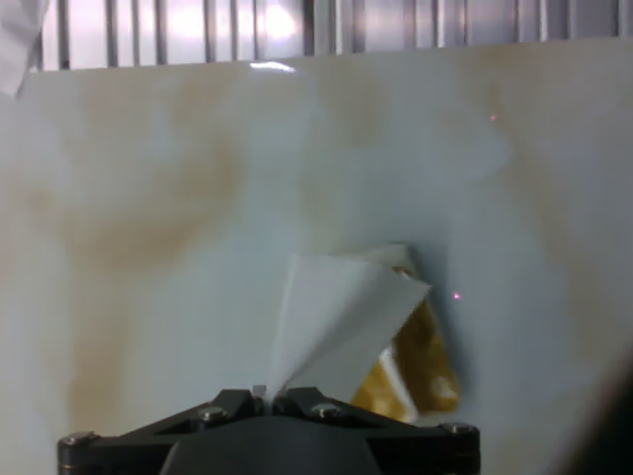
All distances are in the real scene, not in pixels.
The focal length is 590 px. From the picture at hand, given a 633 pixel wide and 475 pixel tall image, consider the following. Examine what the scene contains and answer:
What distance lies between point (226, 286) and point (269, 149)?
115 millimetres

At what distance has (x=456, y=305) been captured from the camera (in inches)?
18.70

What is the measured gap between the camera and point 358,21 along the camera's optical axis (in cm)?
46.8

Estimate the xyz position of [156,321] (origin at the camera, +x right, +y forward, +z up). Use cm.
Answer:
(-12.9, 47.4, -6.8)

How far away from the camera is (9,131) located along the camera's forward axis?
0.467 m

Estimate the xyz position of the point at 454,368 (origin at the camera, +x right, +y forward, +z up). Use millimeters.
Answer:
(108, 477, -103)

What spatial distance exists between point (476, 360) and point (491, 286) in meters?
0.059

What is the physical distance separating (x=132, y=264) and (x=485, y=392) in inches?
11.70

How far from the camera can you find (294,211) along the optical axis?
0.471 m

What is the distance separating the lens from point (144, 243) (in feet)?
1.547

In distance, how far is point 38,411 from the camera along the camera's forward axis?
476 mm

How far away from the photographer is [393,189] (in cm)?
47.1

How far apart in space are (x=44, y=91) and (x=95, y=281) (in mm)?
158

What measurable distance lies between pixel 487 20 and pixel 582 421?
31.9 cm

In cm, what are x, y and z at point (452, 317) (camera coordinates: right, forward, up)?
(10.6, 47.5, -6.2)

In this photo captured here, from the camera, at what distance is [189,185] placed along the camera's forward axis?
1.542ft

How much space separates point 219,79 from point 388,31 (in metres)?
0.137

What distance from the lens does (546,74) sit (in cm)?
46.9
